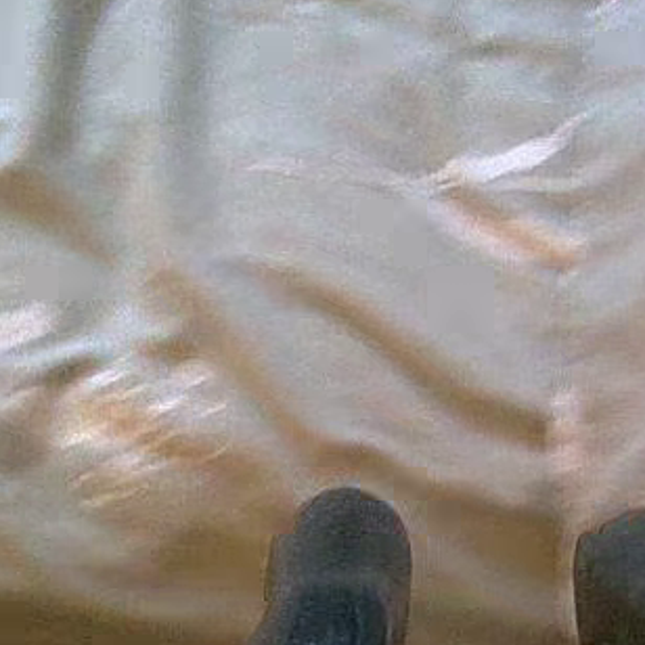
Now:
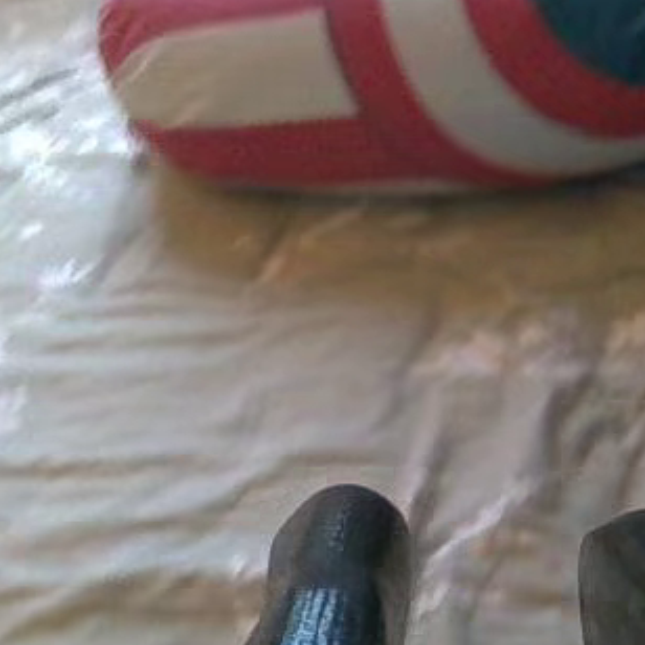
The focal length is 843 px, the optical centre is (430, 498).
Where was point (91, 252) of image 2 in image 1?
out of view
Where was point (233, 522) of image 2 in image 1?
out of view
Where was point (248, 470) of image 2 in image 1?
out of view
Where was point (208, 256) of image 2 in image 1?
out of view
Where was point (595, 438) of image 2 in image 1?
out of view
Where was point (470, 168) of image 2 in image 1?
out of view
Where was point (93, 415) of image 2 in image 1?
out of view
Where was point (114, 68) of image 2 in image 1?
out of view
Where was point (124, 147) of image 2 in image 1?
out of view
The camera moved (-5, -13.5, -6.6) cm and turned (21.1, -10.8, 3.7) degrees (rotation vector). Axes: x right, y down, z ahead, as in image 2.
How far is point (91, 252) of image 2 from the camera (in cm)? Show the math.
In image 1: out of view, so can't triangulate
Depth ≈ 77.2 cm
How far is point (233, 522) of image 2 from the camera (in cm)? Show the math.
In image 1: out of view, so can't triangulate
Depth ≈ 56.3 cm
